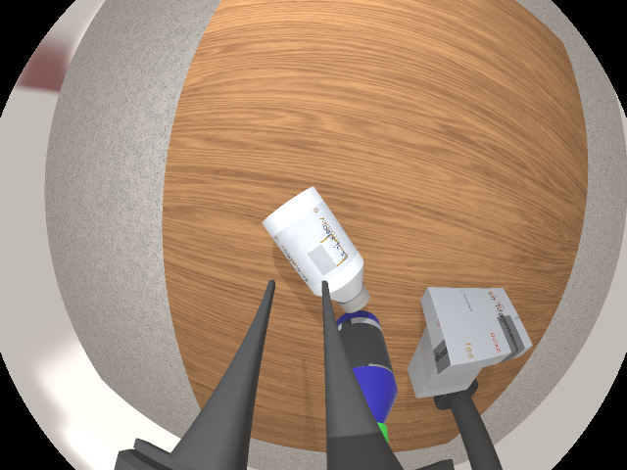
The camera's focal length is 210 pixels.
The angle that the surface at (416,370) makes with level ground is 90°.
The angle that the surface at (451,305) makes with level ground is 69°.
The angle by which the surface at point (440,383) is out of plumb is 90°.
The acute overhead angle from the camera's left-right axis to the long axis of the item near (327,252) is 55°.
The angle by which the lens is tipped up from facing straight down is 14°.
